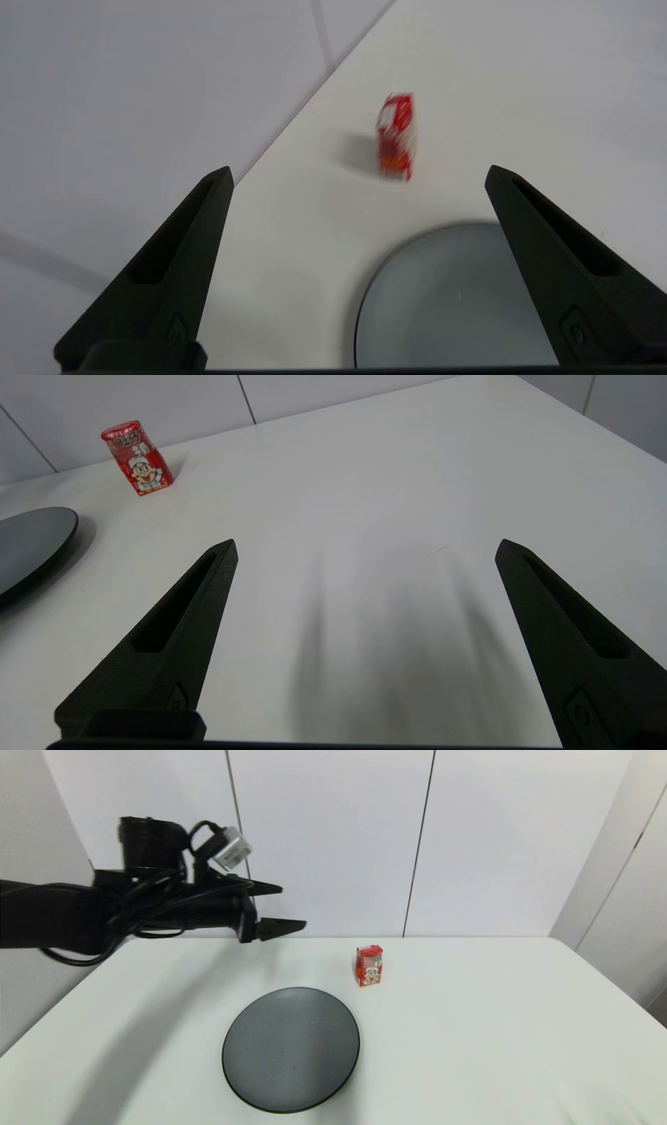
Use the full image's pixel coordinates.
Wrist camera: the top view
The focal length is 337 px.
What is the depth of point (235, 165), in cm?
42.7
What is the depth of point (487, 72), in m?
0.468
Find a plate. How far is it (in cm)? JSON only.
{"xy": [452, 297], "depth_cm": 30.4}
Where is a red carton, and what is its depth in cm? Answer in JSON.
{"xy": [397, 136], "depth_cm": 33.8}
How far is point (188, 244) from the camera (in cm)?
8.3
